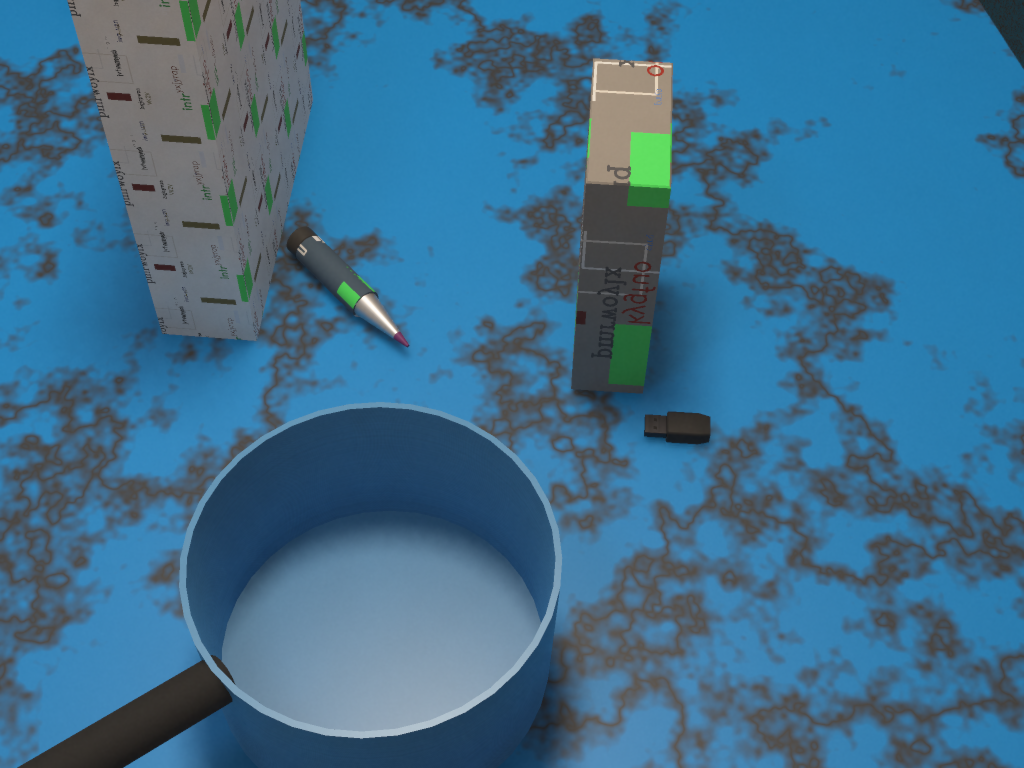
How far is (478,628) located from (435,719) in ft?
0.419

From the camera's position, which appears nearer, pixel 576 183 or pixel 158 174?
pixel 158 174

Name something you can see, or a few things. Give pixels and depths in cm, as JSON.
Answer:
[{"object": "box", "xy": [622, 222], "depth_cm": 73.8}, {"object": "pot", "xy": [358, 601], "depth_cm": 76.9}]

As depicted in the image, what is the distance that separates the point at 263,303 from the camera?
2.886 feet

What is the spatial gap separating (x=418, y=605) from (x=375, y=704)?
0.186 ft

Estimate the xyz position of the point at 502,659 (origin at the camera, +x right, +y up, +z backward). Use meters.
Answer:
(-0.005, -0.136, -0.751)

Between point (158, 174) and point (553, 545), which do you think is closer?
point (553, 545)

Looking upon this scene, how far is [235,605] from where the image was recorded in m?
0.767

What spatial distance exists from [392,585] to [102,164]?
35.4 cm

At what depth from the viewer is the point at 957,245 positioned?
3.013ft

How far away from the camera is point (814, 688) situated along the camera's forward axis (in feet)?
2.455

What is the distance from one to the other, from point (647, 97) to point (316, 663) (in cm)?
32.2

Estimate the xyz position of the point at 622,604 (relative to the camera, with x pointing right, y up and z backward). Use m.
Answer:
(0.056, -0.112, -0.774)

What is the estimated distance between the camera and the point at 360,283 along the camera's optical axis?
2.864ft

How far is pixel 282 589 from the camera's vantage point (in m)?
0.772

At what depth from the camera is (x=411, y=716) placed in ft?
2.405

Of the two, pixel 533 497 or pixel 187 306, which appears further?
pixel 187 306

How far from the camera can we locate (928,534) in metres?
0.800
